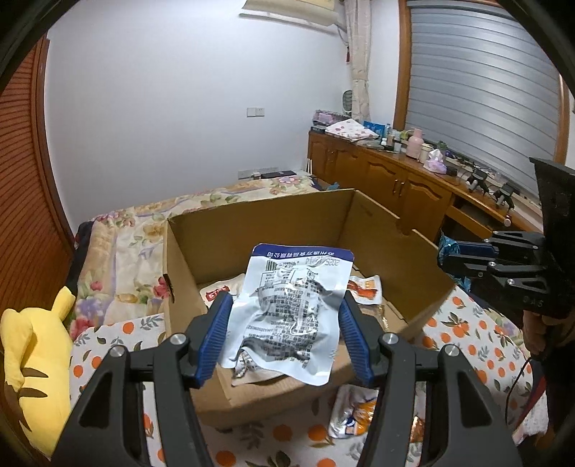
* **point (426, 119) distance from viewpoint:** 1.338 meters.
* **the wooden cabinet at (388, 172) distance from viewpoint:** 1.394 meters.
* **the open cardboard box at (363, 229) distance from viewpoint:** 0.350 meters.
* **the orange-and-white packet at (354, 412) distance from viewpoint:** 0.172 meters.
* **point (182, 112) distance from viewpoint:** 1.433 meters.
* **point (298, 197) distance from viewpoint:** 0.323 meters.
